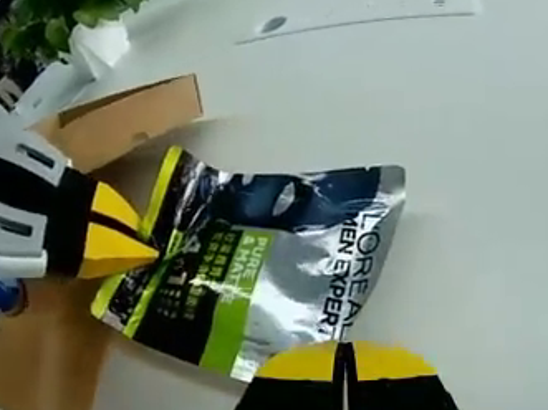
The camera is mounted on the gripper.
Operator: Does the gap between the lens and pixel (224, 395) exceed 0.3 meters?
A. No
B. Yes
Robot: A
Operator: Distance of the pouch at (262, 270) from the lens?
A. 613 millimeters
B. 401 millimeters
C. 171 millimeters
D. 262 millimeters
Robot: C
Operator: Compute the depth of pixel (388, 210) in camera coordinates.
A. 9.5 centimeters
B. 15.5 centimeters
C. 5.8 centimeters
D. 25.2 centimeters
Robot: B
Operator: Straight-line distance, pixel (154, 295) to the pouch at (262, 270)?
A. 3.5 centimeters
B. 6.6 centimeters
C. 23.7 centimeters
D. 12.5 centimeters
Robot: B
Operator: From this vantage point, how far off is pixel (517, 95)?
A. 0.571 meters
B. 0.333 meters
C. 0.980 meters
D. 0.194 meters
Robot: D
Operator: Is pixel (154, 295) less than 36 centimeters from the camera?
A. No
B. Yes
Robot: B
